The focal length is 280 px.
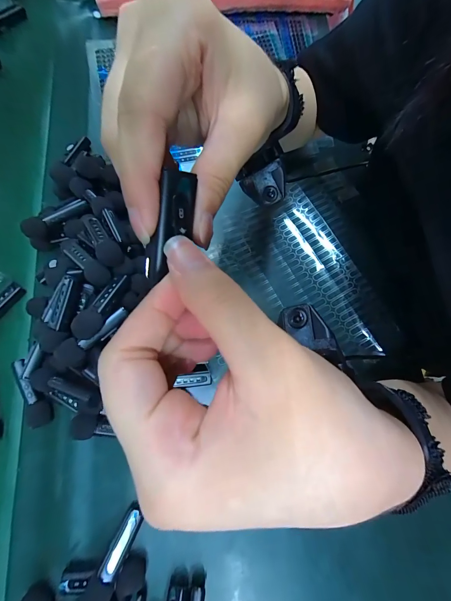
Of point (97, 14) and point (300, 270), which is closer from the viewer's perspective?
point (300, 270)

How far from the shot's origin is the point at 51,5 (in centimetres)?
39.5

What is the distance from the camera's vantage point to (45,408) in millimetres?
269

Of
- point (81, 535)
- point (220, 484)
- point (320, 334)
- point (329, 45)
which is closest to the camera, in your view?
point (220, 484)

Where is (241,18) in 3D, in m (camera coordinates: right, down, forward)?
(0.028, -0.431, 0.395)

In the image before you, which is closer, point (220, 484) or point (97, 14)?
point (220, 484)

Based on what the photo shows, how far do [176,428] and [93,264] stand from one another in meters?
0.202

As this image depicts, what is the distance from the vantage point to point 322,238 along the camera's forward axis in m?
0.320

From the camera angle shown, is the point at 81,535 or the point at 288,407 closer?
the point at 288,407

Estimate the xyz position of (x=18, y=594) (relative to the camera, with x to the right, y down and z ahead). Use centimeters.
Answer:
(-16.2, 23.3, 24.3)

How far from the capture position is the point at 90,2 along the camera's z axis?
39.1cm

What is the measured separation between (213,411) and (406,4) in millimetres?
299

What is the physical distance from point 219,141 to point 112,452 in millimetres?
286

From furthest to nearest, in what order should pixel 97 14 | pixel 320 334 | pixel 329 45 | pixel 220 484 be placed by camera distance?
1. pixel 97 14
2. pixel 329 45
3. pixel 320 334
4. pixel 220 484

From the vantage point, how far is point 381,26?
0.641ft

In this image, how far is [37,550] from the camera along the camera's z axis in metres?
0.254

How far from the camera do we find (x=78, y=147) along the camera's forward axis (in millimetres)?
324

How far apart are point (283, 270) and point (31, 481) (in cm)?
31.5

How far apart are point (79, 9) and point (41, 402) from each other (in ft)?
1.740

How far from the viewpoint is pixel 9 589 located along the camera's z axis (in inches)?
9.68

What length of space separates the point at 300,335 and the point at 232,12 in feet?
1.697

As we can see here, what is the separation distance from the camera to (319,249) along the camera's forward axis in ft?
1.046

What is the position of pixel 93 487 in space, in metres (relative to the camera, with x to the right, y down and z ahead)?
(-0.116, 0.168, 0.267)
